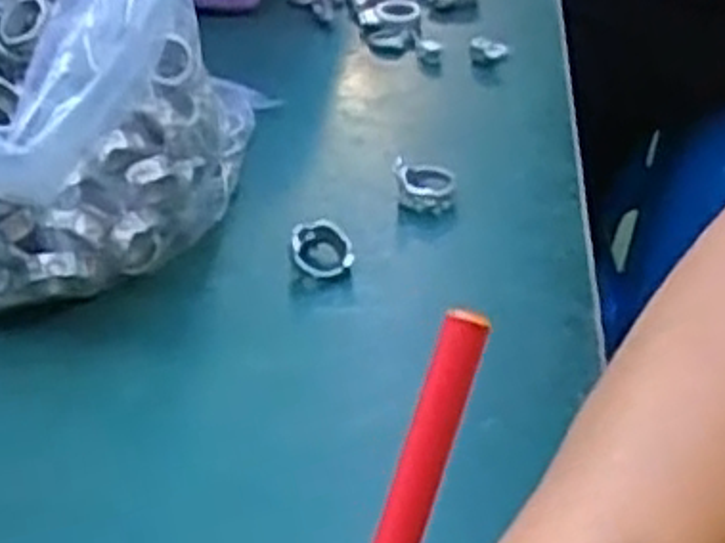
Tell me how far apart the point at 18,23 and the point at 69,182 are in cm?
6.4

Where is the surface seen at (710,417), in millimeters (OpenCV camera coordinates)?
(93, 39, 303)

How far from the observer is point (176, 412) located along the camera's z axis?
15.43 inches

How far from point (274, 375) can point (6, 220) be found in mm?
106

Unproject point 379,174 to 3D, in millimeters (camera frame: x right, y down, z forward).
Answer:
(8, -43, 508)

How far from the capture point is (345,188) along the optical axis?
500mm

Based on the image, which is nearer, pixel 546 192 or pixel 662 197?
pixel 546 192

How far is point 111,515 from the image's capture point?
35.9cm

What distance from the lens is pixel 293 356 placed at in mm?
413

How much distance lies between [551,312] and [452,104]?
16.4cm

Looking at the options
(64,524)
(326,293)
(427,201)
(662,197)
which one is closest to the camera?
(64,524)

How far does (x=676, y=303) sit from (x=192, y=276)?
0.196 m

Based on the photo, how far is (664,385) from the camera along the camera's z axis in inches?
12.45

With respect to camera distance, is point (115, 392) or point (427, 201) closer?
point (115, 392)

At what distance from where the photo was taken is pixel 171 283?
0.452 meters

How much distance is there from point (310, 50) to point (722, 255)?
311mm

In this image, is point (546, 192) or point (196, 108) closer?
point (196, 108)

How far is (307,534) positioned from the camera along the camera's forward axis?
349 mm

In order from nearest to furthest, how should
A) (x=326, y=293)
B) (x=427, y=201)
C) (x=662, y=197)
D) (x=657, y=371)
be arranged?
(x=657, y=371)
(x=326, y=293)
(x=427, y=201)
(x=662, y=197)

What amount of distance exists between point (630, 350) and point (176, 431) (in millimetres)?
151

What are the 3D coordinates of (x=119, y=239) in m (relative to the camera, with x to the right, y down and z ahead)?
(-0.088, -0.011, 0.423)

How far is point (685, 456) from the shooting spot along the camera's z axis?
297 mm

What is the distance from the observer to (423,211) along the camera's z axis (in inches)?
19.19
